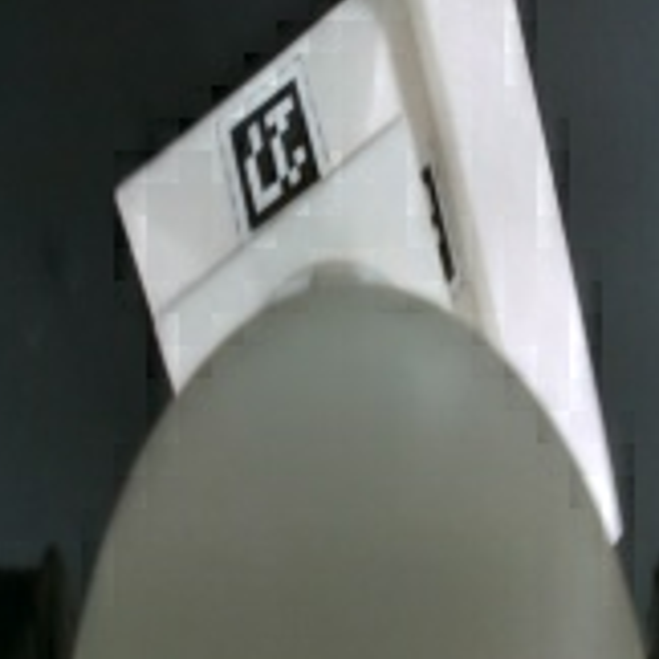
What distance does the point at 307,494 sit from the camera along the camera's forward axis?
67 mm

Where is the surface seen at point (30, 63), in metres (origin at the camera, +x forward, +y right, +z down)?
(0.179, -0.084, -0.042)

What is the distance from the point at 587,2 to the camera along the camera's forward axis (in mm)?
189

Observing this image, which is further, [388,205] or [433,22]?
[433,22]

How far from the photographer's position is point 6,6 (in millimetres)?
176

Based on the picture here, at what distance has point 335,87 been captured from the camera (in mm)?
171

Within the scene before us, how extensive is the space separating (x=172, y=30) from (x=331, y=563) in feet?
0.454

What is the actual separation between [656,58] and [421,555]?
0.167 m

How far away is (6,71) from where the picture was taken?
7.02 inches

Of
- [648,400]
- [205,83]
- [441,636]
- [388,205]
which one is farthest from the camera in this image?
[648,400]

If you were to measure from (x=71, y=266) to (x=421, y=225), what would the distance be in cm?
11.0

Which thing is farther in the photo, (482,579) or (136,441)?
(136,441)

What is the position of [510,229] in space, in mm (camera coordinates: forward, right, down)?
(167, 47, -15)

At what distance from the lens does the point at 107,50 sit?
180mm

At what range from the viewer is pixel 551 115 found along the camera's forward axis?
193 millimetres

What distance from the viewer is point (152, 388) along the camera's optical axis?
0.195 metres

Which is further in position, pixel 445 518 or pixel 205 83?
pixel 205 83

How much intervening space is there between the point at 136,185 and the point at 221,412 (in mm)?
119

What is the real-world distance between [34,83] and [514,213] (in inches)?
5.27

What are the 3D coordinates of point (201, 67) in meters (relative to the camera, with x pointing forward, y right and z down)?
(0.183, -0.037, -0.043)

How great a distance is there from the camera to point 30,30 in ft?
0.582

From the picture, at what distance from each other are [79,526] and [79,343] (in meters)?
0.033

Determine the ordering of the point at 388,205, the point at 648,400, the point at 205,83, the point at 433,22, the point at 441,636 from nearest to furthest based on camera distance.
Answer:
the point at 441,636 → the point at 388,205 → the point at 433,22 → the point at 205,83 → the point at 648,400
